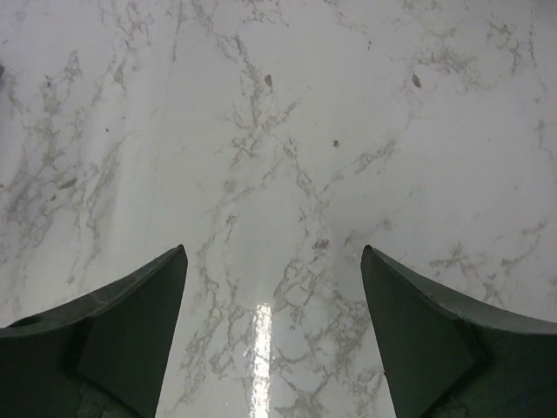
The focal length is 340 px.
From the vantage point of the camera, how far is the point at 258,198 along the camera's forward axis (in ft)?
0.93

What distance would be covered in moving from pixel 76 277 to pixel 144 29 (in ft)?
0.94

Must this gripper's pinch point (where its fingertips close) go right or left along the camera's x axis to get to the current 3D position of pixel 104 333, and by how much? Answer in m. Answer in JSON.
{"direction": "left", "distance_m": 0.039}

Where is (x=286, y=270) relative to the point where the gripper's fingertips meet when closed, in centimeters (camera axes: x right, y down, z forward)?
(0.9, 2.5, 11.1)

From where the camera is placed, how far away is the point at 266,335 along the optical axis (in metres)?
0.25

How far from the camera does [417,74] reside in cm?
27.1

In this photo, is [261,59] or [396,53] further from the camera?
[261,59]

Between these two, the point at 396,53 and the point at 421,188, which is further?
the point at 396,53

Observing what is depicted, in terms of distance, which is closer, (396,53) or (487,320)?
(487,320)

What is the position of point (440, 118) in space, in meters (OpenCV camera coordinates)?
(0.124, -0.069, 0.255)

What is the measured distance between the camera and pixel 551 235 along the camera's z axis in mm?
213

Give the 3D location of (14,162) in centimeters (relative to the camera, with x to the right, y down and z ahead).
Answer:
(-31.2, -5.6, 40.0)

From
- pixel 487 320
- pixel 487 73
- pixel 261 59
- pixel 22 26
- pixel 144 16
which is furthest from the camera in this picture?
pixel 22 26

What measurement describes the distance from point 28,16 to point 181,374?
53.6cm

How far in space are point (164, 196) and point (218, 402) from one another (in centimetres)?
17.9

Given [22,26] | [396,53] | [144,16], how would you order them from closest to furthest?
[396,53] < [144,16] < [22,26]

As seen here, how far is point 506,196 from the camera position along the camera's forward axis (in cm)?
22.7

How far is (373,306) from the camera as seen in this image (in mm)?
133

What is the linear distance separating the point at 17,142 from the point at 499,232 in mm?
507

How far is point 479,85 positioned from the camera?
25.3 centimetres

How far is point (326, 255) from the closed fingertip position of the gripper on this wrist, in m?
0.11

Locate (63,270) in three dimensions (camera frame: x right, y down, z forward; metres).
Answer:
(-0.208, 0.059, 0.329)

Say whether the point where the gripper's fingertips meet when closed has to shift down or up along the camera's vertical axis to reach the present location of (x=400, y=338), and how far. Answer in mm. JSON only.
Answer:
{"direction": "down", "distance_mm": 19}

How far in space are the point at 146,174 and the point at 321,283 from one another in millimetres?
199

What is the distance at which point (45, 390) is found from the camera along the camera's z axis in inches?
2.42

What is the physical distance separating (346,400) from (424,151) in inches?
7.22

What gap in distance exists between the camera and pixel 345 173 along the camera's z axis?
267 mm
